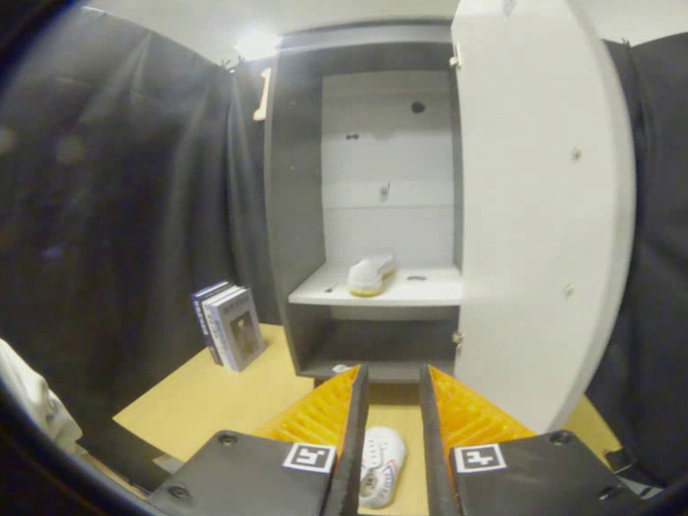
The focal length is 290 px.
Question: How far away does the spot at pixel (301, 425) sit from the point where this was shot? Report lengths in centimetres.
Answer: 9.5 centimetres

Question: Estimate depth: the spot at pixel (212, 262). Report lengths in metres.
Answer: 1.098 metres

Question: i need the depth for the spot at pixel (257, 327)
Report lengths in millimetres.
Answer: 879 millimetres

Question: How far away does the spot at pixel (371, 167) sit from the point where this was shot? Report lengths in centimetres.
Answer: 71.5 centimetres

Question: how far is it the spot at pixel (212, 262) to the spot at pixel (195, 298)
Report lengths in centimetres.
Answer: 38.6 centimetres

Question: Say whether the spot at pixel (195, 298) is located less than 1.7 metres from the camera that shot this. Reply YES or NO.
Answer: YES

